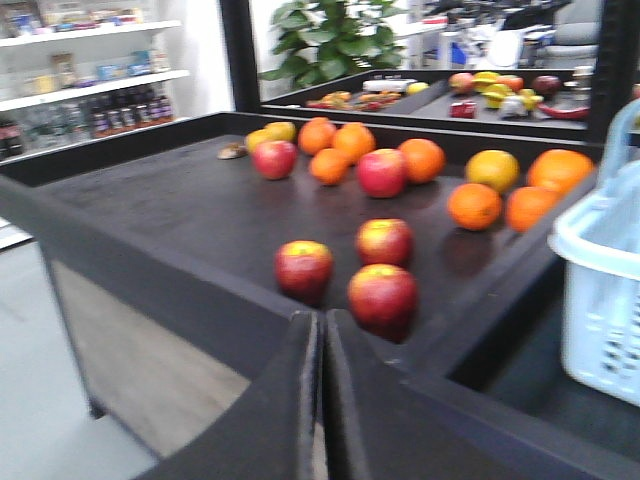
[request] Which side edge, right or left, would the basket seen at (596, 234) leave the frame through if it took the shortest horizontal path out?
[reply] Right
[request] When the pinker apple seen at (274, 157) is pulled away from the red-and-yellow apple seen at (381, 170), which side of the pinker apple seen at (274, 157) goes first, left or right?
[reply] Left
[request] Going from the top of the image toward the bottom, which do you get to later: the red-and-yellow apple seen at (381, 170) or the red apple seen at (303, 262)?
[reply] The red apple
